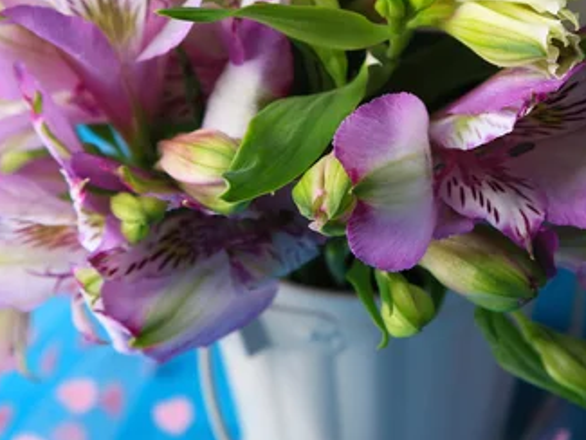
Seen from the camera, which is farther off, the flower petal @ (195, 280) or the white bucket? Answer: The white bucket sits farther back.
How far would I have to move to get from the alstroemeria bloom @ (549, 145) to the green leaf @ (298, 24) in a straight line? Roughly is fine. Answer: About 72 millimeters apart.
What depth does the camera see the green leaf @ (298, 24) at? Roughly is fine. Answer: It's roughly 384 millimeters from the lens.
